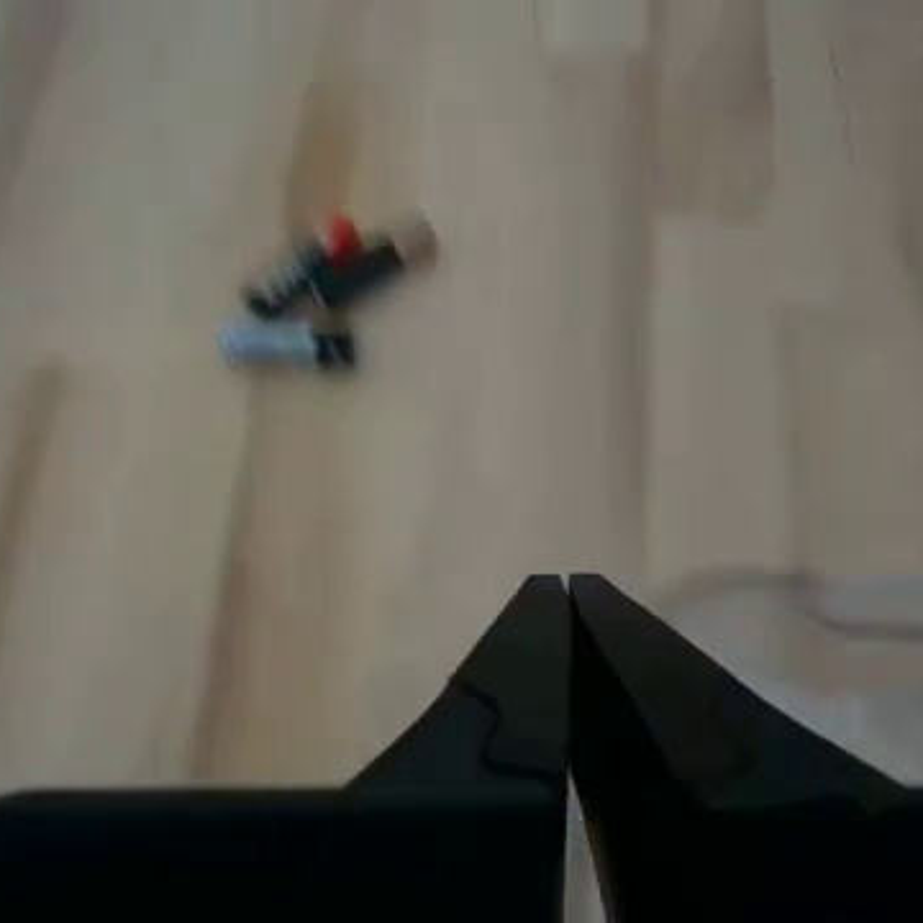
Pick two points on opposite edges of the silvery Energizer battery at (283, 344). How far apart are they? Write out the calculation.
True size: about 4.8 cm
Endpoints: (221, 341), (351, 348)
Apparent size = sqrt((351 - 221)^2 + (348 - 341)^2) = 130 px
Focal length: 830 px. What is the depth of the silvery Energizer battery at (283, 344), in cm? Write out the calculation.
Distance = focal length * true size / apparent size = 830 * 4.8 / 130 = 30.6 cm
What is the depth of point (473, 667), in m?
0.08
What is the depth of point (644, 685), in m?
0.07
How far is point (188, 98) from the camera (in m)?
0.35
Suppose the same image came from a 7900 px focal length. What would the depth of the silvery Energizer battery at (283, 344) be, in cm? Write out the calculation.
Distance = focal length * true size / apparent size = 7900 * 4.8 / 130 = 291.7 cm
